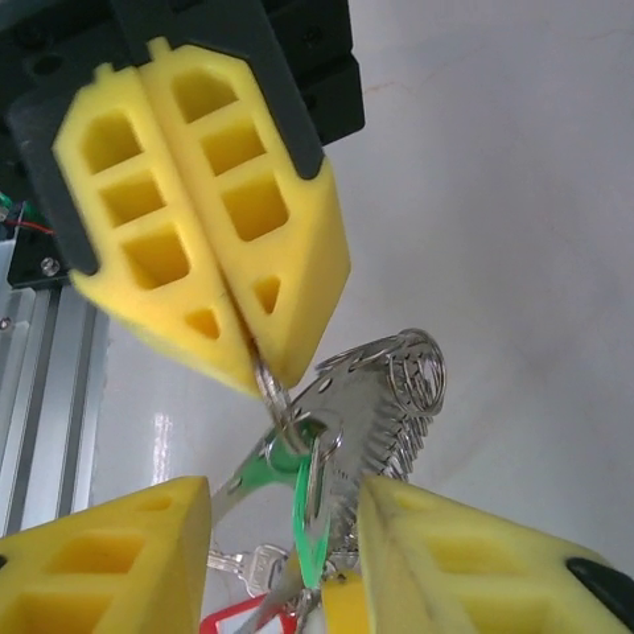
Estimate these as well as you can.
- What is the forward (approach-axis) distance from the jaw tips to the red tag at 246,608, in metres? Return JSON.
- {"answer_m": 0.088}
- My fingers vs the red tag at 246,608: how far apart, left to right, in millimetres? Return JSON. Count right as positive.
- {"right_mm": -17}
